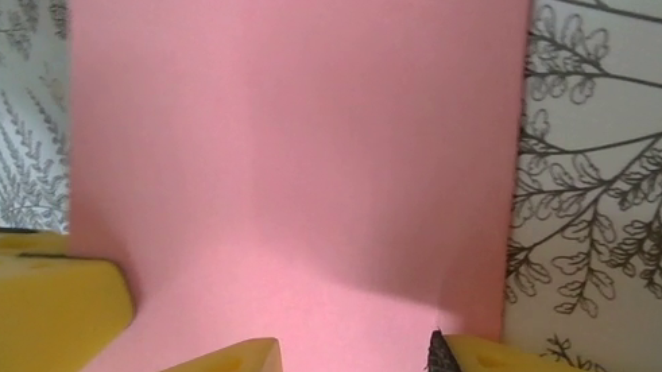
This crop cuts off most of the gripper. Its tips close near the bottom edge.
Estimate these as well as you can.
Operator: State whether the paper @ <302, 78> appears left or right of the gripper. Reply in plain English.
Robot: Looks like left.
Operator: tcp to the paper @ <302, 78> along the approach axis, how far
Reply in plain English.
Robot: 31 mm or so.
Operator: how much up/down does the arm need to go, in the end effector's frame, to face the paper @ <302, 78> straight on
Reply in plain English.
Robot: Jog 42 mm up.
